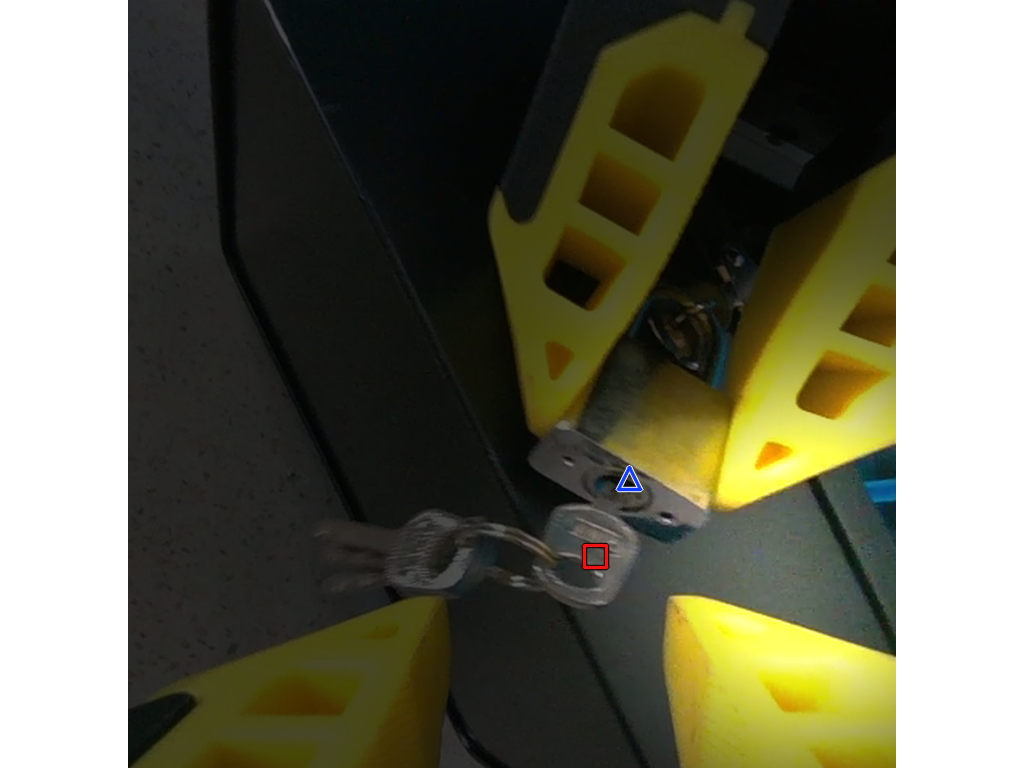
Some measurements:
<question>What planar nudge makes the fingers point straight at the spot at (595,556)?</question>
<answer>Right: 0.7 centimetres and up: 0.1 centimetres.</answer>
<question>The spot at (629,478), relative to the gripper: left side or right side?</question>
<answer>Right.</answer>
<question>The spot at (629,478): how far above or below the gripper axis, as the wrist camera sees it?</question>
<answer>Up: 1.4 centimetres.</answer>
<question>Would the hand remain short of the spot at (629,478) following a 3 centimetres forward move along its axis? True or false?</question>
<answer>False.</answer>
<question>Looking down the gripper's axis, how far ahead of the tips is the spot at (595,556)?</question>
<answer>1.4 centimetres.</answer>
